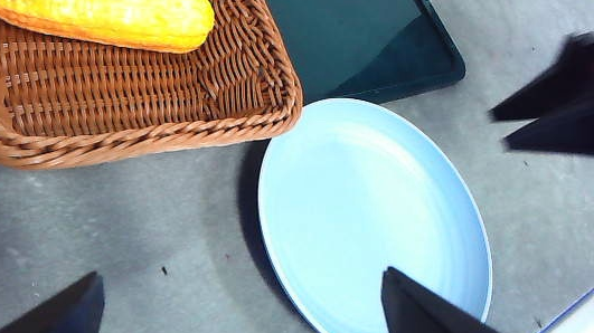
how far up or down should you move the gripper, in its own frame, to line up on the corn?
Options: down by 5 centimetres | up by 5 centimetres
up by 5 centimetres
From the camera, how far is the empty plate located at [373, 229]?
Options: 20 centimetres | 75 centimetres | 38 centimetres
38 centimetres
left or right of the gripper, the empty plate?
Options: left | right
right
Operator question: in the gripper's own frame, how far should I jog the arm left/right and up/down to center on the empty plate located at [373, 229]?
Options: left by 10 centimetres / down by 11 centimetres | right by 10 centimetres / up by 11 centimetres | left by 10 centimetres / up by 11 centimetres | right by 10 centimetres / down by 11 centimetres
right by 10 centimetres / down by 11 centimetres
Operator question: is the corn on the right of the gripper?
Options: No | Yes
No
